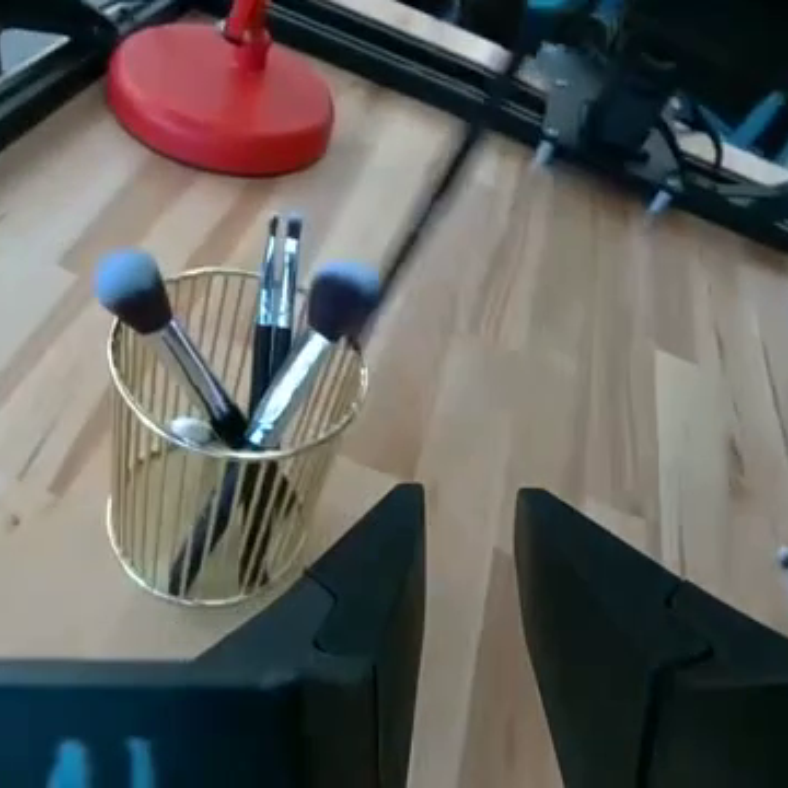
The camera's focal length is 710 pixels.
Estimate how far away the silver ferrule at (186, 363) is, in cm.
21.6
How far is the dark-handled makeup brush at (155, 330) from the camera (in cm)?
20.8
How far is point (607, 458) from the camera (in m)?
0.388
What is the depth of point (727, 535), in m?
0.378
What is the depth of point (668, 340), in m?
0.478
